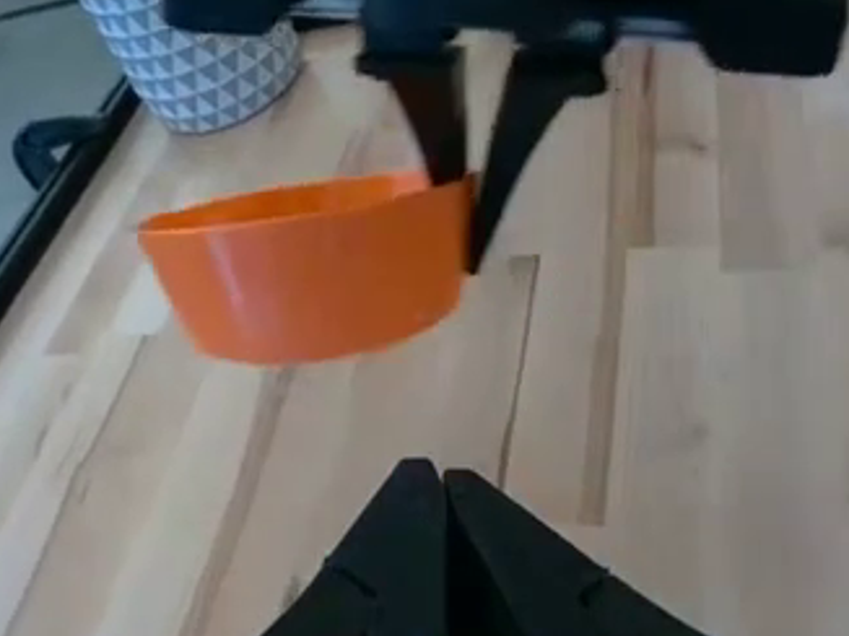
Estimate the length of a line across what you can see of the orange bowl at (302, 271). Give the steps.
Real span ≈ 9.4 cm
Edge pixels: (168, 293), (466, 248)
Span in the image = √((466 - 168)² + (293 - 248)²) = 301 px
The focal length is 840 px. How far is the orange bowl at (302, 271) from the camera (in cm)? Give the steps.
Distance from the camera = focal length · real span / span in the image = 840 · 9.4 / 301 = 26.2 cm
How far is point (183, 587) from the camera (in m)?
0.38
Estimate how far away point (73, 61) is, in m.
3.02
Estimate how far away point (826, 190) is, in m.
0.41
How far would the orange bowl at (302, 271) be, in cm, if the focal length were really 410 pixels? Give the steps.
Distance from the camera = focal length · real span / span in the image = 410 · 9.4 / 301 = 12.8 cm
